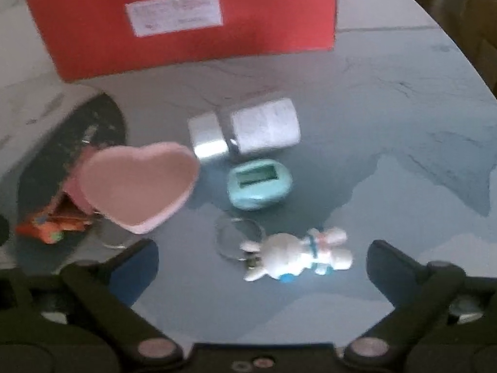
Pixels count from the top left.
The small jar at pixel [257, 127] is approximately 0.033 meters in width.
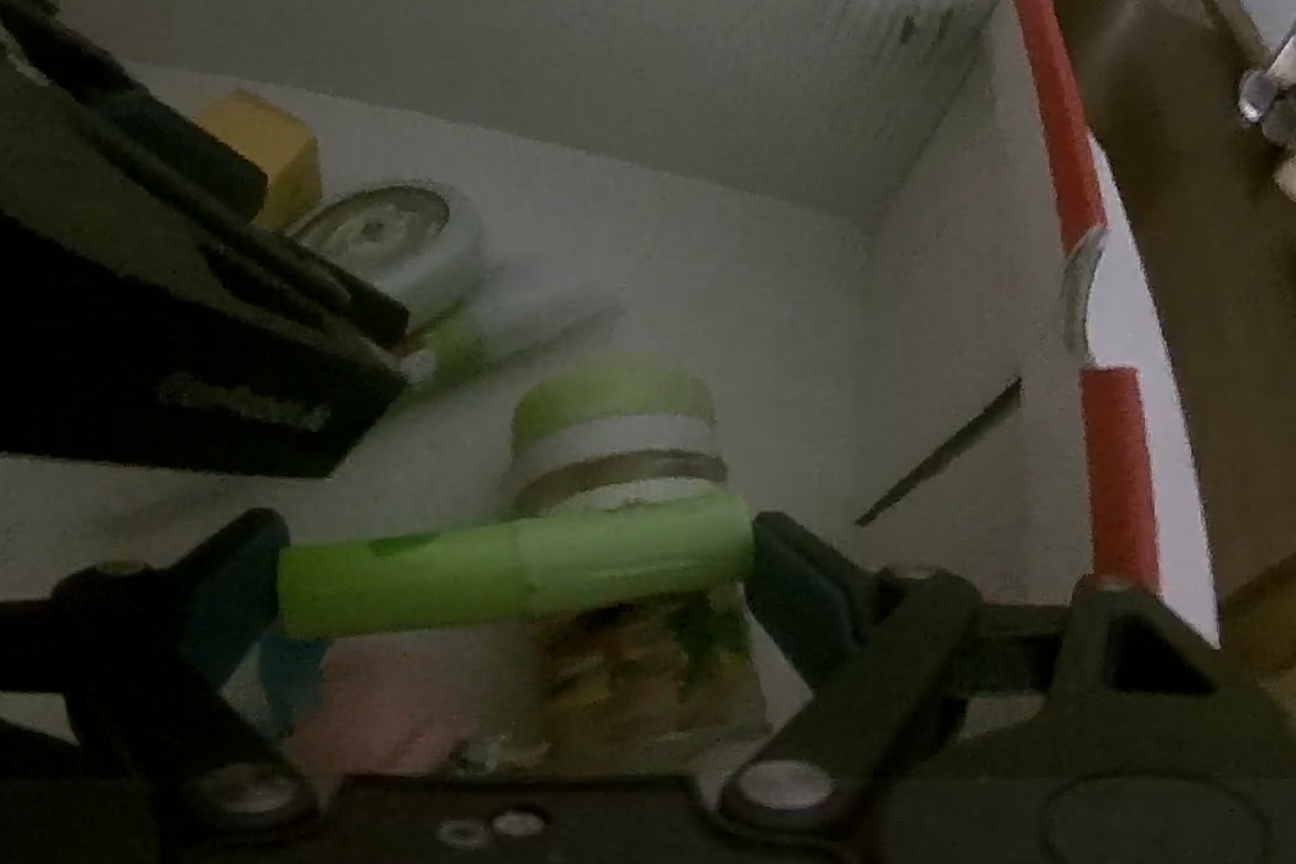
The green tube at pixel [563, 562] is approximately 0.016 meters in width.
